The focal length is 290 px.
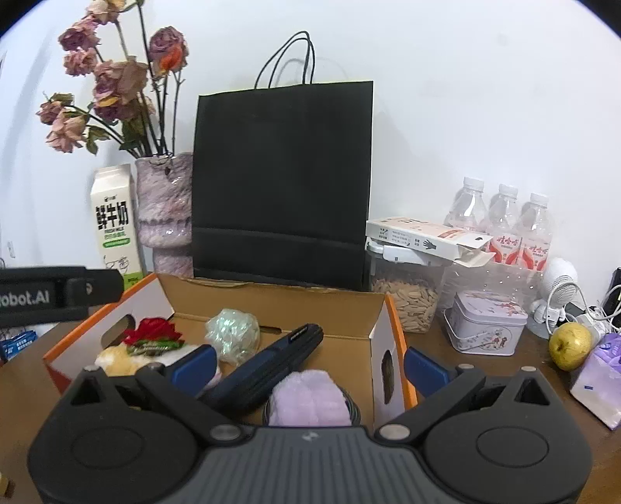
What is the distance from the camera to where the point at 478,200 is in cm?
36.2

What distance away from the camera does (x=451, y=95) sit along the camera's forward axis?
1.097 feet

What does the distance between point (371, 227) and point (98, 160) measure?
65.8 cm

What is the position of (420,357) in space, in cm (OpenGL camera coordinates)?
(4.6, -3.3, -11.3)

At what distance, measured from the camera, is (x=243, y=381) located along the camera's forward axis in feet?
0.721

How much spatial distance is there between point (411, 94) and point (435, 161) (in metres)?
0.112

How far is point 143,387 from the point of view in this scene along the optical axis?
0.235ft

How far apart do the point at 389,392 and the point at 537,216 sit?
0.362 meters

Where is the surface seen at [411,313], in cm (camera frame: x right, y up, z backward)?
(13.5, -4.5, -37.4)

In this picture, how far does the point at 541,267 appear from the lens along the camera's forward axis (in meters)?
0.347

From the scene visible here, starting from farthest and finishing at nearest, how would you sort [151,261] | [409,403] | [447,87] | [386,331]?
[151,261], [447,87], [386,331], [409,403]

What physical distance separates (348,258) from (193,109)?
394 millimetres

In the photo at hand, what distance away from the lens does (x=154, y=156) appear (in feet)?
1.155

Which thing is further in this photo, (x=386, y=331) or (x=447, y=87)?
(x=447, y=87)

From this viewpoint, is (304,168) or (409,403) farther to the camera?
(304,168)

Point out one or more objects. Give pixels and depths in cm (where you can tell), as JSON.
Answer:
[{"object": "purple pack", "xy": [601, 376]}, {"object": "box", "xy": [271, 302], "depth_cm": 36.3}, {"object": "vase", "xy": [167, 209], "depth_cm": 38.3}, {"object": "dark blue case", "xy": [271, 365], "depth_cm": 23.8}, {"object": "black bag", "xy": [283, 182], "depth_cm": 34.2}, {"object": "seed jar", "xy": [408, 302], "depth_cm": 36.8}]

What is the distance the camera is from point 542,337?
0.358 metres

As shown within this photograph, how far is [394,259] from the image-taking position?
33.9 centimetres
